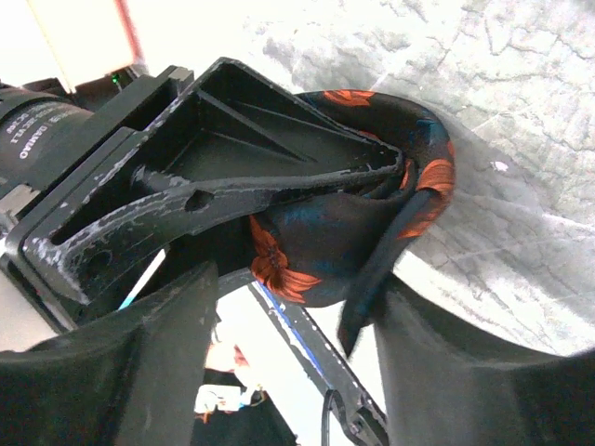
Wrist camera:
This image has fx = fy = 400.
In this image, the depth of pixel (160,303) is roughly 10.2 cm.
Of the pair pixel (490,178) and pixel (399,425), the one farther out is pixel (490,178).
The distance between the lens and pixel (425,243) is 17.5 cm.
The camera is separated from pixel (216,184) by 12.4 cm.
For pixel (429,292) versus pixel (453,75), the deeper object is pixel (429,292).
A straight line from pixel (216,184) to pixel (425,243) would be 9.8 cm long.
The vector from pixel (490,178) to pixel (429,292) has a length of 7.5 cm.
